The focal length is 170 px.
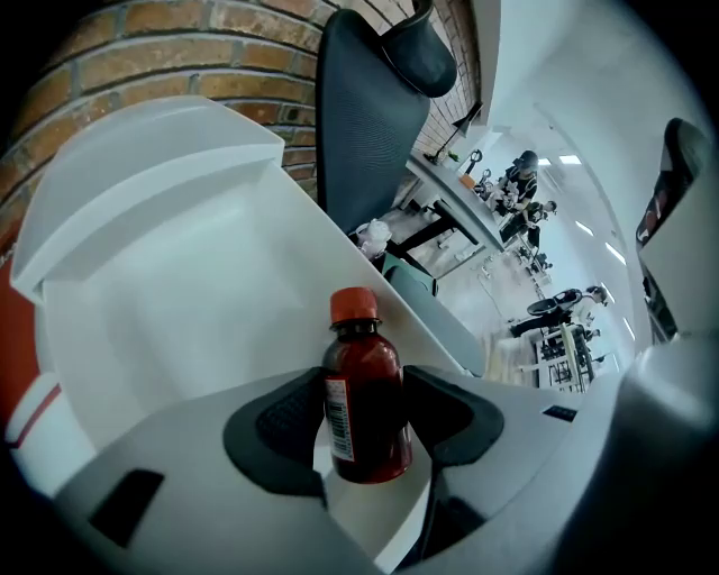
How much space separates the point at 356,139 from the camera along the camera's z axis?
0.255 meters

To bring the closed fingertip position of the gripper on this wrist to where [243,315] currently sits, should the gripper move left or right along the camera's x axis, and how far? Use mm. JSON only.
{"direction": "left", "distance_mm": 90}

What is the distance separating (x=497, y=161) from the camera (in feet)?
7.367

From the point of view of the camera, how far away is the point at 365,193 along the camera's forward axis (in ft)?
1.341

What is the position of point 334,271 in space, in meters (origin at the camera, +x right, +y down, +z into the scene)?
(-0.018, -0.010, 0.114)

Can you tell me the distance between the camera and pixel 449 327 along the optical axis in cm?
24.6

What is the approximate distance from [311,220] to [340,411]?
0.126 metres

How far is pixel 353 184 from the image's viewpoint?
0.340 m

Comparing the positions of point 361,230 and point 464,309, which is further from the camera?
point 464,309

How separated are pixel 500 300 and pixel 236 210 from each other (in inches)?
120.85

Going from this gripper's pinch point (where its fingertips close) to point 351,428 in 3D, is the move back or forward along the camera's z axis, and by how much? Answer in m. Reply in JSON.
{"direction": "back", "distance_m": 0.023}

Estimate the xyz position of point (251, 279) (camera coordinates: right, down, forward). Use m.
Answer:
(-0.081, -0.005, 0.112)

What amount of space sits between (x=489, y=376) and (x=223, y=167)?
7.002 ft

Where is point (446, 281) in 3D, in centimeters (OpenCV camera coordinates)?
(92.0, -5.4, 170.9)

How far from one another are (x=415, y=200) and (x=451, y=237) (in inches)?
26.65

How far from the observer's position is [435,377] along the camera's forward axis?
0.085 meters

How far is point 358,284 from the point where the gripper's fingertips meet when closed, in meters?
0.055

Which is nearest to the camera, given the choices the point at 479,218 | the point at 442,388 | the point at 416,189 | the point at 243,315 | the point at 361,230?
the point at 442,388

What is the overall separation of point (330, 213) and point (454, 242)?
2.050 m

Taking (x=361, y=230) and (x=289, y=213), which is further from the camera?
(x=361, y=230)

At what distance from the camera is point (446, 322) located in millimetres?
249

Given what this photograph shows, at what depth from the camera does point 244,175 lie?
94mm

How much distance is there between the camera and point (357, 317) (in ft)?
0.329

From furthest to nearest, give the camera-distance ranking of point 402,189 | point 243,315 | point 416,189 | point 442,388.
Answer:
point 416,189, point 402,189, point 243,315, point 442,388

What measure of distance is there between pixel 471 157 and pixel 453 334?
252.3 centimetres

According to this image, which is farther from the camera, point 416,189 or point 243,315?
point 416,189

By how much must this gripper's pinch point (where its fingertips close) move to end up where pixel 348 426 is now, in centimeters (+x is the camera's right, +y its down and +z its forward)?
(-1.5, 3.4, -2.2)
